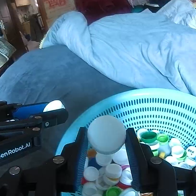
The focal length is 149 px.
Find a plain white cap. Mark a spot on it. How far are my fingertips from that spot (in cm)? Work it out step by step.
Where the fingertips would meet: at (105, 134), depth ~ 12.9 cm
Plain white cap: at (107, 137), depth ~ 10.9 cm
Forward = object depth - fingertip depth = 10.9 - 12.9 = -2.0 cm
Right of the fingertips ~ 0.1 cm
Down from the fingertips ~ -0.3 cm
Total distance = sqrt(forward**2 + right**2 + down**2) = sqrt((-2.0)**2 + 0.1**2 + (-0.3)**2) = 2.0 cm
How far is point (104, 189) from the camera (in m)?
0.24
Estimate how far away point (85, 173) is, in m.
0.26
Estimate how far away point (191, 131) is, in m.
0.31
